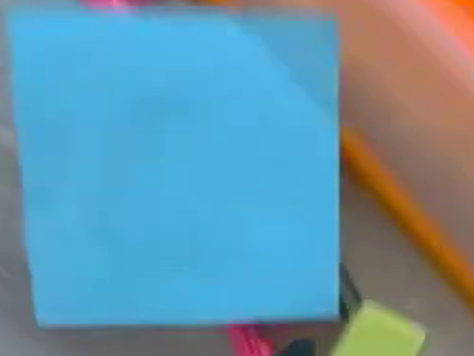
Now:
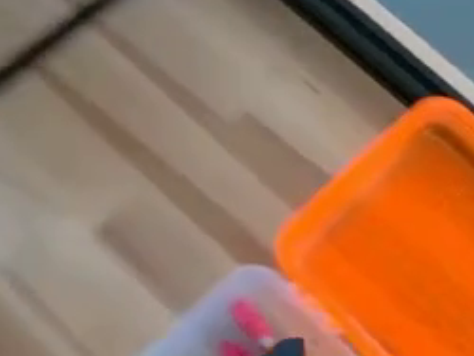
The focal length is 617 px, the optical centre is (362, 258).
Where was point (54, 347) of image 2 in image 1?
out of view
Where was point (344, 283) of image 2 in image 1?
out of view
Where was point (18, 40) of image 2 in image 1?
out of view
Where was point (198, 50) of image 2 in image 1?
out of view
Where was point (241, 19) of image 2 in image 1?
out of view
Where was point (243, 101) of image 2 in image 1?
out of view
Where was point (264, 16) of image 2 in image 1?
out of view
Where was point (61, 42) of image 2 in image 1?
out of view
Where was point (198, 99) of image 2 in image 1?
out of view
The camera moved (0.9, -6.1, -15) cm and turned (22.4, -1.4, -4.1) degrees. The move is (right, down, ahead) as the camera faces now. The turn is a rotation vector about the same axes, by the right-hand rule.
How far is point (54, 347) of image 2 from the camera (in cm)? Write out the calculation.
Match in image 1: out of view, so can't triangulate
Estimated depth ~ 31.7 cm
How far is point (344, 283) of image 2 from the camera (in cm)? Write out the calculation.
Match in image 1: out of view, so can't triangulate
Estimated depth ~ 34.5 cm
